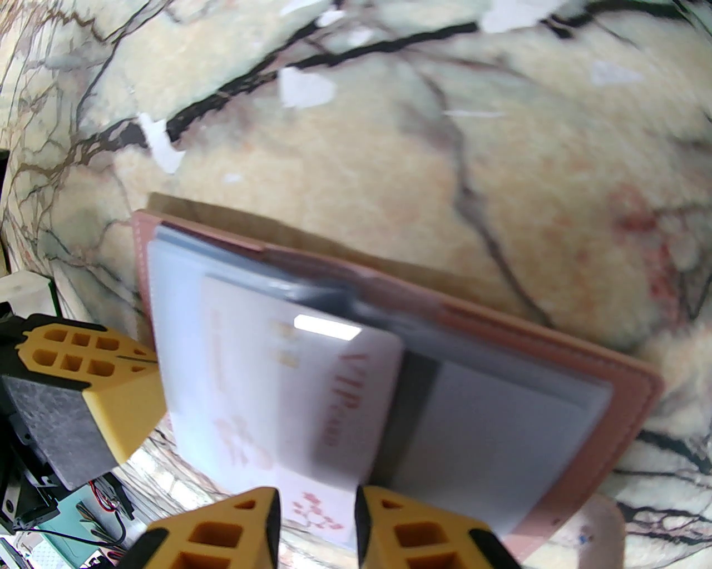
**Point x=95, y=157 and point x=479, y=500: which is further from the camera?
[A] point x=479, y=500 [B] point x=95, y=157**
B

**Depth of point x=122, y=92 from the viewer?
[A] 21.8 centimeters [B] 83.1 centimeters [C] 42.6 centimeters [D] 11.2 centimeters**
D

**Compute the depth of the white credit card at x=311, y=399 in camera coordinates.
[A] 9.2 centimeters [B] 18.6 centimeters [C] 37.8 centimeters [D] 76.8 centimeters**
A

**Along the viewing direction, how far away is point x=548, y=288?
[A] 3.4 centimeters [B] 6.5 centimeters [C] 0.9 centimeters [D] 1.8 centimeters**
B

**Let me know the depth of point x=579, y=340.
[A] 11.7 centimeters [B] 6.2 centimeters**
B

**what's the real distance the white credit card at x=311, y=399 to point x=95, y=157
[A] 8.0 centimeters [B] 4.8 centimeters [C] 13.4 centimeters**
C

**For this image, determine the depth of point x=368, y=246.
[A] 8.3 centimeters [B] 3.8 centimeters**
A

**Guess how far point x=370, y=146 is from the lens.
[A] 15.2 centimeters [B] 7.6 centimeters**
B

